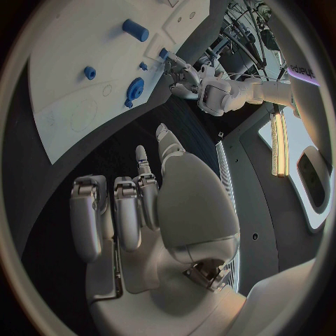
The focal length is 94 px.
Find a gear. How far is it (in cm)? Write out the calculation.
Location: (134, 90)
Opposite edges: (128, 98), (142, 80)
Size in the image = √((142 - 128)² + (98 - 80)²) = 23 px
Actual size ≈ 5.5 cm
Distance = focal length × actual size / size in the image = 94 × 5.5 / 23 = 22.5 cm
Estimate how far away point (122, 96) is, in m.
0.213
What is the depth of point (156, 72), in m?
0.260
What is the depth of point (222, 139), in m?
2.759
